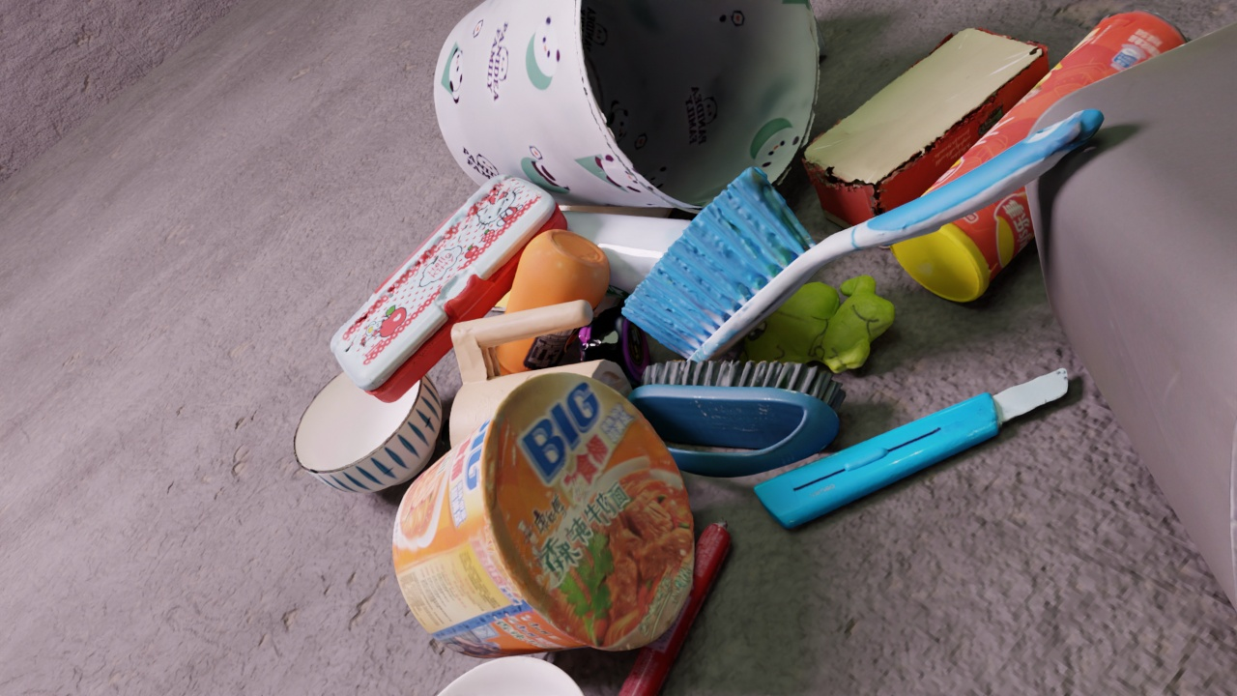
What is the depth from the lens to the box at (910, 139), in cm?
63.5
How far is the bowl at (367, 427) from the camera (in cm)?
69.6
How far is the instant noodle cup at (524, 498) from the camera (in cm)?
49.8
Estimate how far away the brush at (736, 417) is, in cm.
55.2
